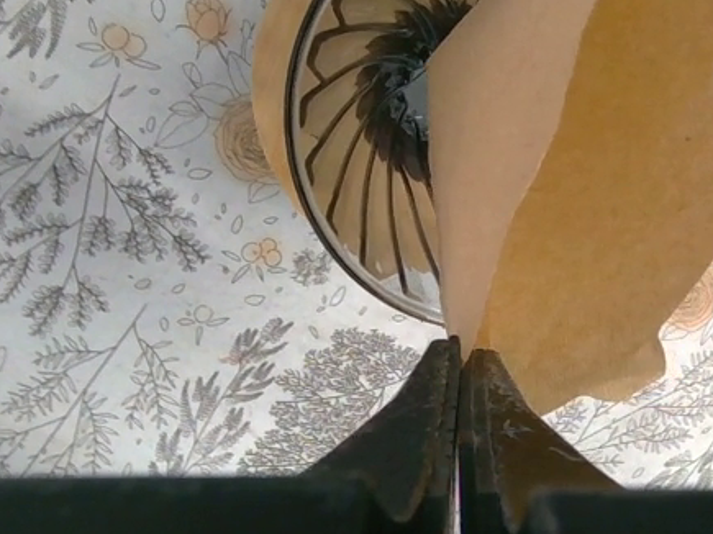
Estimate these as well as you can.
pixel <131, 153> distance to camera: 330 mm
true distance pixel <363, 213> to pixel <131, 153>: 174 mm
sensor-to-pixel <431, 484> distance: 76 mm
